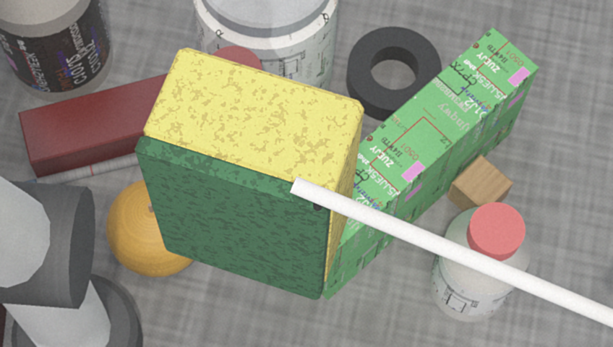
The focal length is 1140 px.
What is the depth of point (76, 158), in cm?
72.5
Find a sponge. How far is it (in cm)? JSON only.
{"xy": [248, 169], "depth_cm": 34.8}
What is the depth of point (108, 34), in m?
0.76
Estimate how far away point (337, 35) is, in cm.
78.1
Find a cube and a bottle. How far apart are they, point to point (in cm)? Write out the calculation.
Cube: at (479, 185), depth ≈ 71.1 cm
Bottle: at (490, 239), depth ≈ 61.8 cm
Difference in the image plane ≈ 2.9 cm
Depth difference = 71.1 - 61.8 = 9.3 cm
Total distance = √(difference in the image plane² + depth difference²) = √(2.9² + 9.3²) = 9.7 cm
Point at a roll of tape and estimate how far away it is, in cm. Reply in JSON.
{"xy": [383, 50], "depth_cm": 75.9}
